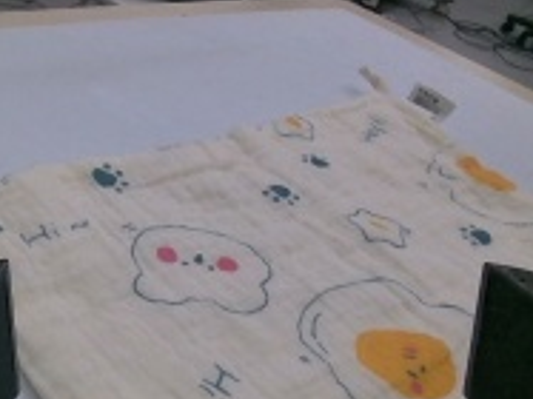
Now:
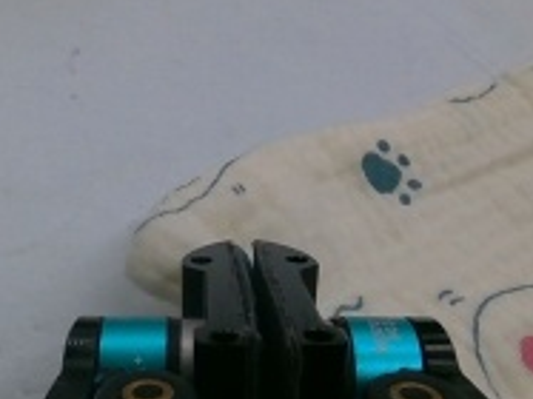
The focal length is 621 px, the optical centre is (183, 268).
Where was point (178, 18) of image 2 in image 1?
out of view
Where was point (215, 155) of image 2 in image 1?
out of view
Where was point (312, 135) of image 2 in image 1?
[58, 163]
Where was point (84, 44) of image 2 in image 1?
out of view
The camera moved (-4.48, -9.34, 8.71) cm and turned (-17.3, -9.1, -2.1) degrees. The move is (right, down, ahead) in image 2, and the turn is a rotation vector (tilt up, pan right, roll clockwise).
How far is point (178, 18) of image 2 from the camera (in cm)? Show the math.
In image 1: out of view, so can't triangulate
Depth ≈ 19.1 cm
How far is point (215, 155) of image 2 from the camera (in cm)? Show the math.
In image 1: out of view, so can't triangulate
Depth ≈ 16.1 cm
